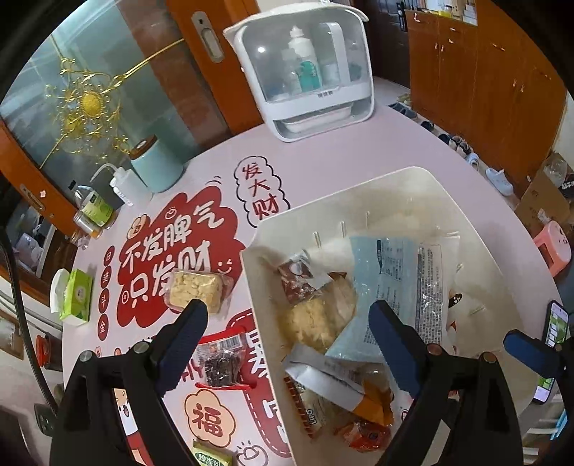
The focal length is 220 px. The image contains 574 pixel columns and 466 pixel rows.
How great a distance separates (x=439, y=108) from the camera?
1255 mm

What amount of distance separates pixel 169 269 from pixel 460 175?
1.858ft

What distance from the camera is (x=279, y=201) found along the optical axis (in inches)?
14.71

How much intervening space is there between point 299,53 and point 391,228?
37.3 centimetres

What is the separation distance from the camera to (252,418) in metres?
0.207

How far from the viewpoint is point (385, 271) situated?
19.7 cm

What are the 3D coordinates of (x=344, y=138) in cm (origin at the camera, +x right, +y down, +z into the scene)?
(12.5, -22.3, 42.2)

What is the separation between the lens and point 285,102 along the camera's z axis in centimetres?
36.0

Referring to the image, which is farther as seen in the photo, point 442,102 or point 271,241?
point 442,102

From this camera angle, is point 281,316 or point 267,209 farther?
point 267,209

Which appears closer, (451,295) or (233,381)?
(451,295)

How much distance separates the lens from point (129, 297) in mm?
358

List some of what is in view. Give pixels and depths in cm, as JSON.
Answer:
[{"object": "yellow cake", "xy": [316, 319], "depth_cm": 21.9}, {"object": "dark snack pack", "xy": [222, 362], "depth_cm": 24.2}, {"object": "white box", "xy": [305, 72], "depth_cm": 34.5}, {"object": "cracker block", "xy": [196, 290], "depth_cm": 28.9}]

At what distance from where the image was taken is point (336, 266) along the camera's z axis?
28.4 centimetres

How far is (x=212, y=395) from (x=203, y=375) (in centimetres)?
3.2

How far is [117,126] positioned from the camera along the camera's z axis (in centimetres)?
41.0

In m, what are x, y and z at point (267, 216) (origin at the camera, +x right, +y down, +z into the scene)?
(-0.031, -0.044, 0.364)

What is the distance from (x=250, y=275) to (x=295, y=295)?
0.058m
